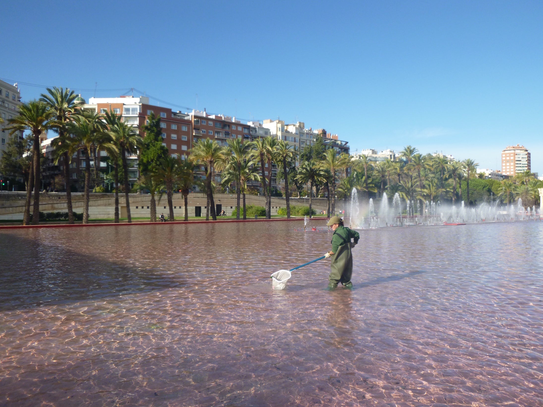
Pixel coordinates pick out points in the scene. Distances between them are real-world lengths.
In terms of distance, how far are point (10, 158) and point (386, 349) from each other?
84.1 meters

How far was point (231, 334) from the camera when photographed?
6.27 metres

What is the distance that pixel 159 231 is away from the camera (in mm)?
32788

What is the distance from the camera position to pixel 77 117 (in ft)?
131

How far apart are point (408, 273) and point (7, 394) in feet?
32.9

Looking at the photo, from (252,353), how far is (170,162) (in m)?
41.1

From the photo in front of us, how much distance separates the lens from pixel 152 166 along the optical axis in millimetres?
47336

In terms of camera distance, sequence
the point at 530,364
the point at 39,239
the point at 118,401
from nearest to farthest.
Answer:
the point at 118,401 < the point at 530,364 < the point at 39,239

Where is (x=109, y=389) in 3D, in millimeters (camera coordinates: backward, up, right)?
(-4447, -2011, -1742)

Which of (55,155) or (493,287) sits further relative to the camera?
(55,155)

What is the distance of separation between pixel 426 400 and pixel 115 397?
125 inches

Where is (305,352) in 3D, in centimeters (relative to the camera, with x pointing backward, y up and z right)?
(-546, -198, 45)

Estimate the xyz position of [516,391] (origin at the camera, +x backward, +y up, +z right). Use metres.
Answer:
(-4.31, -1.97, 2.57)

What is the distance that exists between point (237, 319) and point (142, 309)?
2025mm

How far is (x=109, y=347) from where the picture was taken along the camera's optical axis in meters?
5.77

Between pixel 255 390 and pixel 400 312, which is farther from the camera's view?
pixel 400 312

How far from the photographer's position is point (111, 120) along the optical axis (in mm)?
44215

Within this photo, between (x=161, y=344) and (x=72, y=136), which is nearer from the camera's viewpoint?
(x=161, y=344)

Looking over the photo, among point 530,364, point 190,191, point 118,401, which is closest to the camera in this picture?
point 118,401

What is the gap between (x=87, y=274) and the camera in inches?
467

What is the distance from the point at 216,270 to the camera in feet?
41.0

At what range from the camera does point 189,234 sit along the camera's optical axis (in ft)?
95.2

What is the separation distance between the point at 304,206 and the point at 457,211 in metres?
29.0
